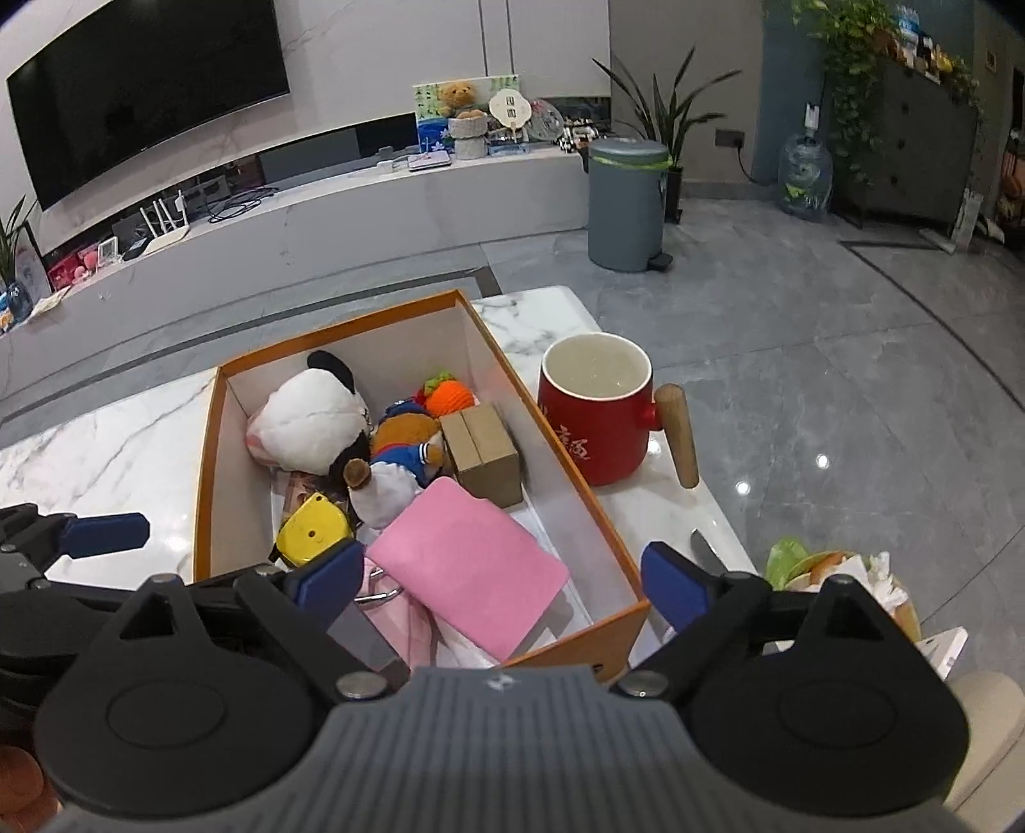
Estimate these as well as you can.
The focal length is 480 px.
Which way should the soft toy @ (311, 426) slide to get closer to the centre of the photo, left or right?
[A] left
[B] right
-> [B] right
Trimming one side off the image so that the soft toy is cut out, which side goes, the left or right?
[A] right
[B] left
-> [B] left
